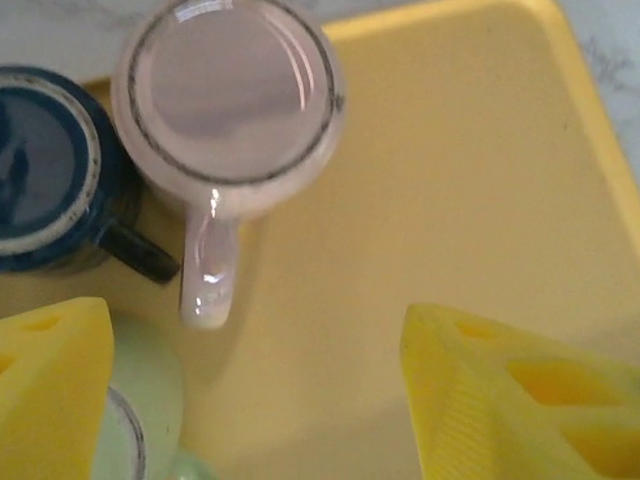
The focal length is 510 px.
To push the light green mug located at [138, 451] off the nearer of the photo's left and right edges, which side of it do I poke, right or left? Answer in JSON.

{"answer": "right"}

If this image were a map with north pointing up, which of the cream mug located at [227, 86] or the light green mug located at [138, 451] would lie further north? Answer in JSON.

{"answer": "the cream mug"}

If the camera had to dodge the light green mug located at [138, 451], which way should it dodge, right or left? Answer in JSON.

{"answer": "right"}

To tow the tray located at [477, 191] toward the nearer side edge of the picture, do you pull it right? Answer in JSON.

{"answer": "yes"}

